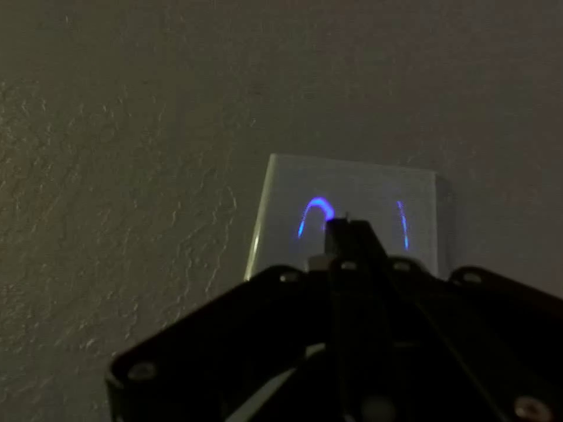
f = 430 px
How far is the point at [528, 299] from me, looking through this camera? No need to be exact.

~111 millimetres

How much more remote from the camera is the point at [430, 63] than the point at [14, 224]? No need to be exact.

~40 millimetres

Could you tell me how far apart the point at [430, 63] and the point at [14, 37] really are? No need to be exact.

~255 millimetres

Depth reading at the point at [14, 37]? No need to be exact.

~269 millimetres

what depth is the point at [15, 303] at
No need to be exact.

~185 millimetres

